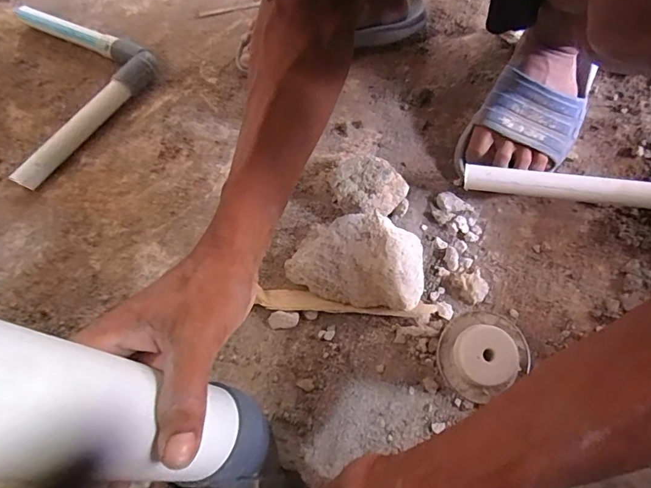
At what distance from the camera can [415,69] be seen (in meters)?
0.56

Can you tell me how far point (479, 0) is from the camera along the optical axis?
61.3cm

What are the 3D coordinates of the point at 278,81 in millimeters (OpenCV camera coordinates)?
(-35, -125, 327)

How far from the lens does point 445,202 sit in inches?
18.09

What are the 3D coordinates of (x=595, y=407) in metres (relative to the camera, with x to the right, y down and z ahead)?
(0.137, 0.083, 0.207)

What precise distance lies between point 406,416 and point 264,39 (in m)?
0.34

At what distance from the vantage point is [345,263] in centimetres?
41.4

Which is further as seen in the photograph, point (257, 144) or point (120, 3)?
point (120, 3)

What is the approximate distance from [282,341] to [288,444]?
0.303 ft

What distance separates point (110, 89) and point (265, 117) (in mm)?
343

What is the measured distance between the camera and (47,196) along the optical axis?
1.745 ft

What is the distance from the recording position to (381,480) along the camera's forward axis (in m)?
0.27

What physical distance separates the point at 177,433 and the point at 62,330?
0.919 feet

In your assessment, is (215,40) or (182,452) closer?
(182,452)

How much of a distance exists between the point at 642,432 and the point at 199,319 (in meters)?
0.24

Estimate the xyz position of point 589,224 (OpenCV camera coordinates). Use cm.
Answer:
(28.4, -2.1, 43.0)

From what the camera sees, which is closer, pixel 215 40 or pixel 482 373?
pixel 482 373

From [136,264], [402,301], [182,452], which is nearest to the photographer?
[182,452]

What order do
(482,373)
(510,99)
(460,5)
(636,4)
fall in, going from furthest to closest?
(460,5) > (510,99) > (482,373) > (636,4)

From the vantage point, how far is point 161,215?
1.678ft

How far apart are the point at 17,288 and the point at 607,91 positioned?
70.9 centimetres

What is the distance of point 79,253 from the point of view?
19.76 inches

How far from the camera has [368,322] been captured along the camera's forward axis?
1.390 feet
